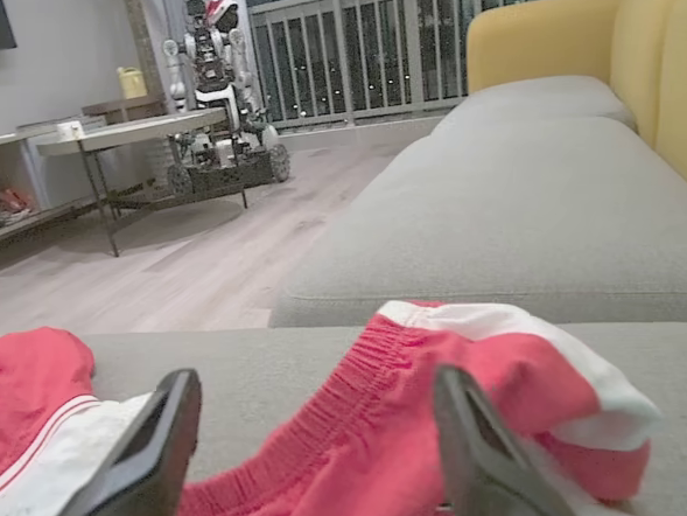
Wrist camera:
**Question:** Estimate the true distance between the point at (314, 110) and the point at (420, 63). Give it in metres. Just the number.
**Answer:** 0.84

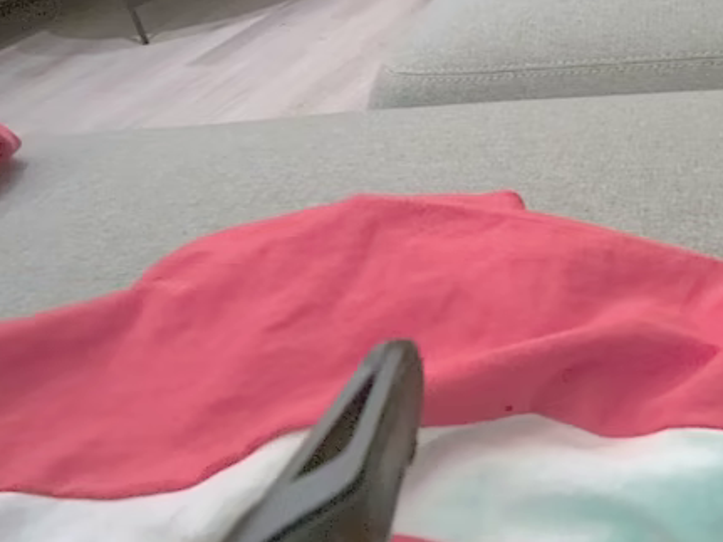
**Question:** Estimate the true distance between the point at (633, 215) and the point at (185, 2). Give it in metres. Just the number.
**Answer:** 2.62

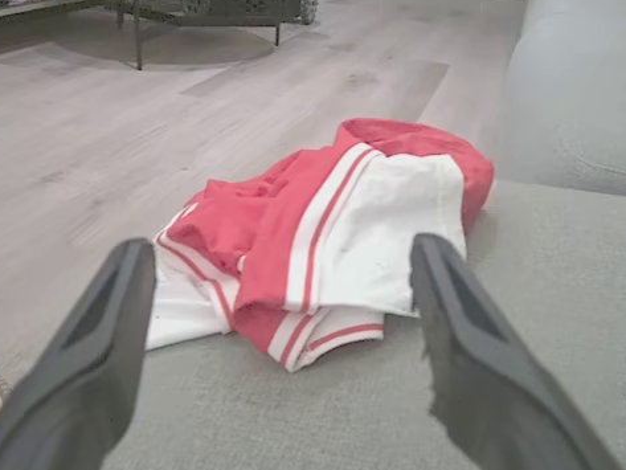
**Question:** Estimate the true distance between the point at (134, 139) and the point at (335, 197). Give it in metres. Just the number.
**Answer:** 1.37

